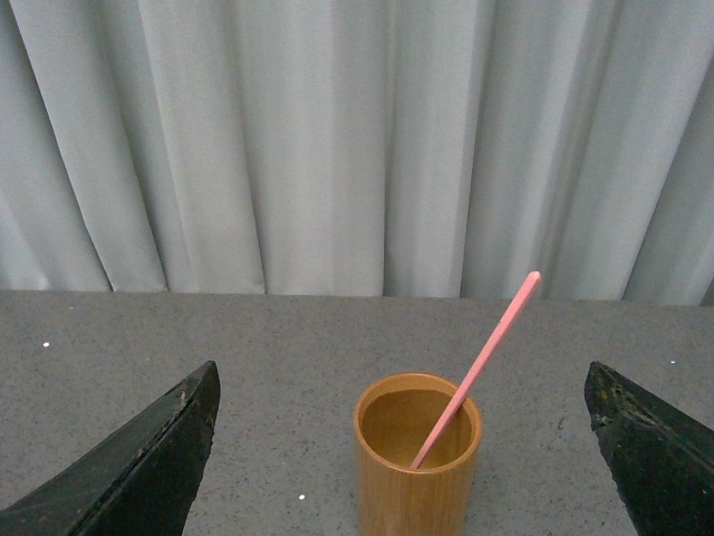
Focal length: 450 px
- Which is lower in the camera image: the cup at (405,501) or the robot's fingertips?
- The cup at (405,501).
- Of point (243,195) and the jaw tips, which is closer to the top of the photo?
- Point (243,195).
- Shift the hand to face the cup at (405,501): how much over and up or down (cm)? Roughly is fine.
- Right 2 centimeters / down 19 centimeters.
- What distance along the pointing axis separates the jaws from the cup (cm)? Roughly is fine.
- 9 centimeters.
